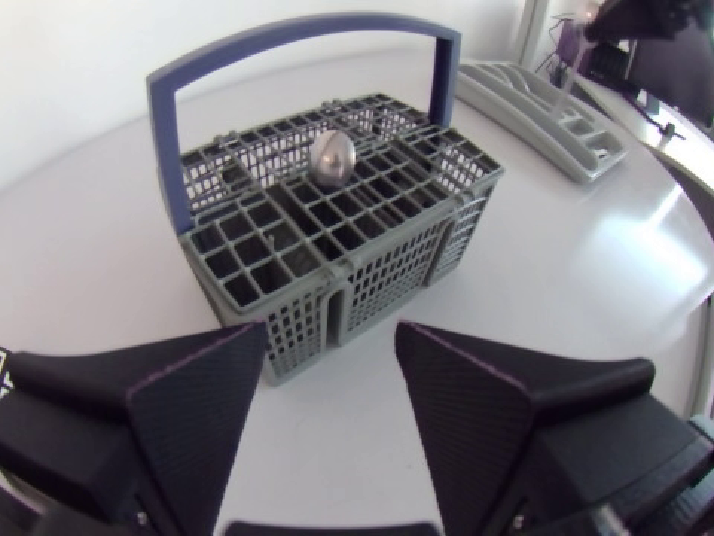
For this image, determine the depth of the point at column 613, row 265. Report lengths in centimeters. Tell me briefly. The camera is 35 centimeters from the point at column 613, row 265.
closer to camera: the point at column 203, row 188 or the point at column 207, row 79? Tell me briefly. the point at column 203, row 188
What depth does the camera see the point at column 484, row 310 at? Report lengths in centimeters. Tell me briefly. Around 30 centimeters.
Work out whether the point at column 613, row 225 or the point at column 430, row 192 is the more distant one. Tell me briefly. The point at column 613, row 225, it's more distant.
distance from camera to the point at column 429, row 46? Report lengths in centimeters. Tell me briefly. Somewhere near 83 centimeters.
